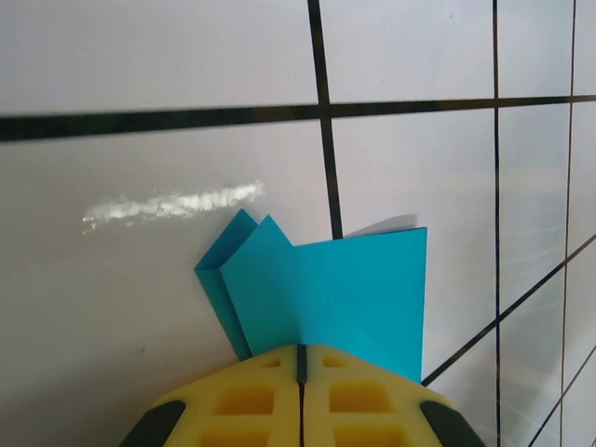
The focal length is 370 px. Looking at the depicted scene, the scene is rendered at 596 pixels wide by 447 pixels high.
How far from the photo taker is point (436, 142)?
0.421 ft

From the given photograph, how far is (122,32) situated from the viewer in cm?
6.3

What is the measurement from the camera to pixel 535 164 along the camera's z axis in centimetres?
18.8

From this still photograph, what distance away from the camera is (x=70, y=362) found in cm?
6.3

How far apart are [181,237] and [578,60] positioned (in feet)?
0.845

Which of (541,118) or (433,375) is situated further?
(541,118)

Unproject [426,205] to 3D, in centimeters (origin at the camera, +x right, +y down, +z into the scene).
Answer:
(4.5, -0.7, 12.8)

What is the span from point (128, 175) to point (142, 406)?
0.147ft

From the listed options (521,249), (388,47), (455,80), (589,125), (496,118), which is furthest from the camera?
(589,125)

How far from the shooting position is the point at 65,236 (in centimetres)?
6.1

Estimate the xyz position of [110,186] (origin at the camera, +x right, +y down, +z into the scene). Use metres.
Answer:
(-0.033, -0.007, 0.064)

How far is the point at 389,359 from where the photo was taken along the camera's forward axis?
0.389 ft

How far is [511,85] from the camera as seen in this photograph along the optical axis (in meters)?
0.162

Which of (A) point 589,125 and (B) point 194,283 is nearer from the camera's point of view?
(B) point 194,283

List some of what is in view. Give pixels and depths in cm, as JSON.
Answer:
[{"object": "paper", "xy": [345, 289], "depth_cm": 10.3}]

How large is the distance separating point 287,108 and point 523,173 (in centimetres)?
14.7

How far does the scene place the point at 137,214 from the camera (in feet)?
0.222
